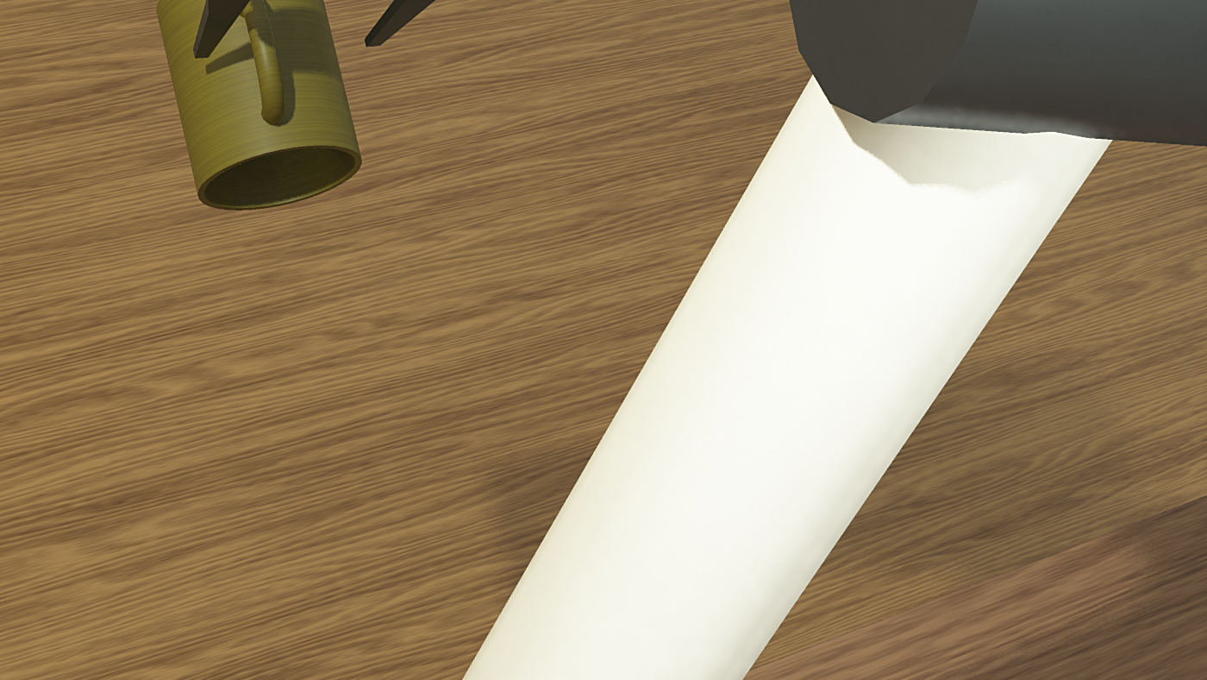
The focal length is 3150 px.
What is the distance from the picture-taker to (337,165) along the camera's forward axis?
142.8 cm

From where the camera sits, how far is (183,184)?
2983mm

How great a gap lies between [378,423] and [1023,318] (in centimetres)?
79.8

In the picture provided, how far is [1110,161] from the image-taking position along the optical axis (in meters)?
3.58

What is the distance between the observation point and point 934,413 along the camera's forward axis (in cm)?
309.1

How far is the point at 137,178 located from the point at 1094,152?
7.140 ft

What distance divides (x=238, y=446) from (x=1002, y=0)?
1.98 m

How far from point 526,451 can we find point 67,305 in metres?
0.43

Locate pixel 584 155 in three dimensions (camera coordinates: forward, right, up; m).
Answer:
(3.243, -0.019, 0.190)

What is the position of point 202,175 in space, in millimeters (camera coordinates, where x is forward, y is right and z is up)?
(1384, -176, 72)

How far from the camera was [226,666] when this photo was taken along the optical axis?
2.51m

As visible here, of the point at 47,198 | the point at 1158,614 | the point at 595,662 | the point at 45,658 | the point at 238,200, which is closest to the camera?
the point at 595,662

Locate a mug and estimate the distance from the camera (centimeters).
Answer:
[261,103], 137.2 centimeters

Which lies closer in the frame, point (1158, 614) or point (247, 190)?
point (247, 190)

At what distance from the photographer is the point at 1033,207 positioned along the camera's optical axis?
0.88 m

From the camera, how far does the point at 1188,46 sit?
0.82 metres

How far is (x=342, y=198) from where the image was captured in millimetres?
3049

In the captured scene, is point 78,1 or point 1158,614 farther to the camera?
point 78,1
